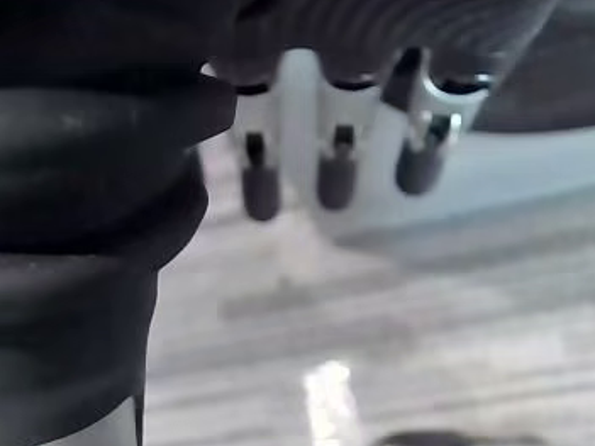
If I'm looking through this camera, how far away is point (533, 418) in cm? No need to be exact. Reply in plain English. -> Point (533, 418) is at a depth of 50 cm.
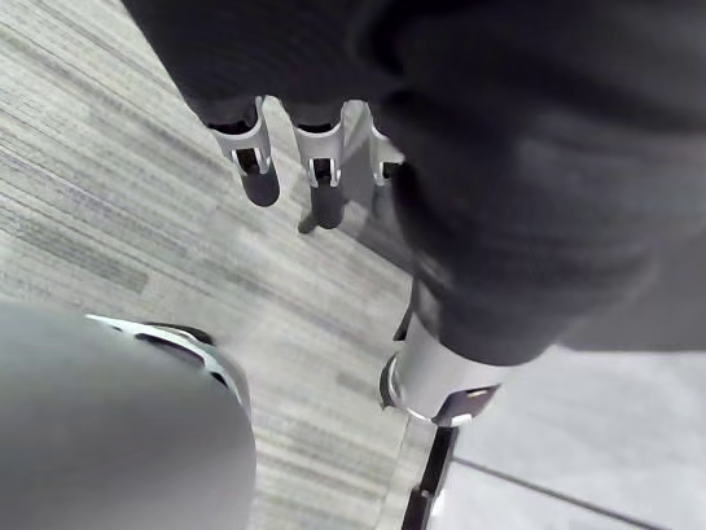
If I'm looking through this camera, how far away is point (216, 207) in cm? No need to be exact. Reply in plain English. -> Point (216, 207) is at a depth of 64 cm.
